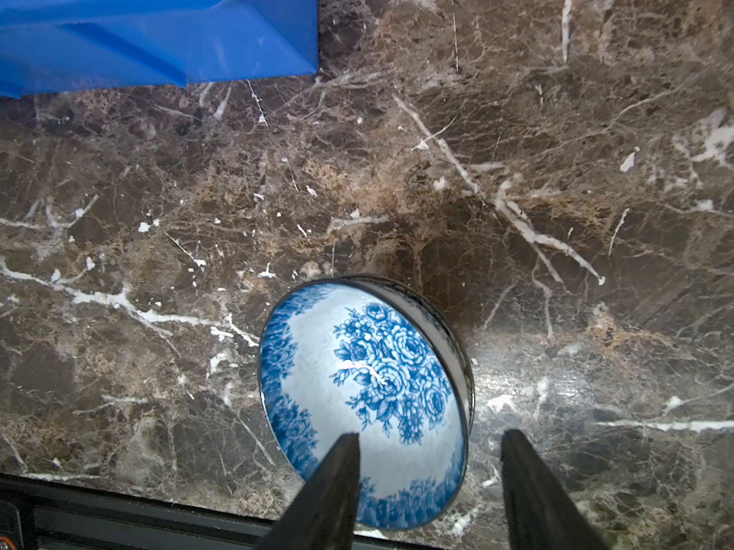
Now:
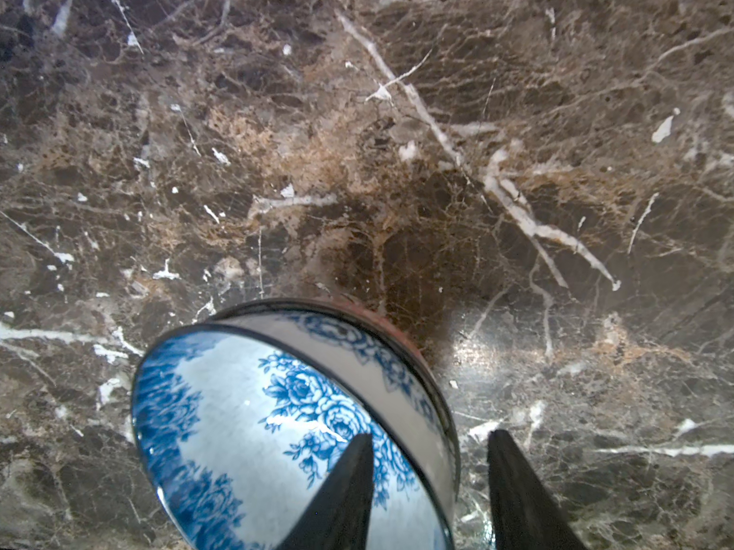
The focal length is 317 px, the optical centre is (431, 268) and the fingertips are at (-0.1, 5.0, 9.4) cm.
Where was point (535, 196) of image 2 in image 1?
[534, 213]
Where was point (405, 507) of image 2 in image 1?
[435, 439]
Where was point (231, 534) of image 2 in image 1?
[309, 452]
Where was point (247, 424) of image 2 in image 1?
[321, 376]
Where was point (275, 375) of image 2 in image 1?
[343, 340]
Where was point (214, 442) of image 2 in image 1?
[301, 384]
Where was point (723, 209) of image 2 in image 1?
[683, 219]
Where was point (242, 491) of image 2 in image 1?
[317, 424]
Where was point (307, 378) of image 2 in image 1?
[365, 344]
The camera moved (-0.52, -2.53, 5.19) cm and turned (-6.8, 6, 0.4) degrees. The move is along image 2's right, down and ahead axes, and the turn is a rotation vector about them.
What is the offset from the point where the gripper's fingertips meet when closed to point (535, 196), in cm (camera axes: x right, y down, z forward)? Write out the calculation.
Match in image 1: (534, 213)
Lens distortion: small
Without the rotation = (534, 213) rotated by (6.8, -6, -0.4) degrees = (500, 175)
Disparity in x = 500 - 535 = -35 px
Pixels from centre = 500 - 431 = 69 px
Depth = (focal length × move right - pixels from centre × move ahead) / disparity = (317 × (-0.52) - 69 × 5.19) / (-35) = (-164.84 - 358.11) / (-35) = -522.95 / (-35) = 14.9 cm
Right of the camera ≈ 4.9 cm
Down from the camera ≈ -3.2 cm
Offset = (right, down, depth) - fingertips = (4.9, -3.2, 14.9) - (-0.1, 5.0, 9.4) = (5.0, -8.2, 5.5) cm
Between the fingers? no
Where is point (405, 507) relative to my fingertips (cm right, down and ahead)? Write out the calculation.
Match in image 1: (435, 439)
Lens distortion: small
Without the rotation = (435, 439) rotated by (6.8, -6, -0.4) degrees = (403, 394)
Disparity in y = 394 - 507 = -113 px
Pixels from centre = 394 - 268 = 126 px
Depth = (focal length × move down - pixels from centre × move ahead) / disparity = (317 × (-2.53) - 126 × 5.19) / (-113) = (-802.01 - 653.94) / (-113) = -1455.95 / (-113) = 12.9 cm
Right of the camera ≈ -1.1 cm
Down from the camera ≈ 9.2 cm
Offset = (right, down, depth) - fingertips = (-1.1, 9.2, 12.9) - (-0.1, 5.0, 9.4) = (-1.0, 4.2, 3.5) cm
Between the fingers? no
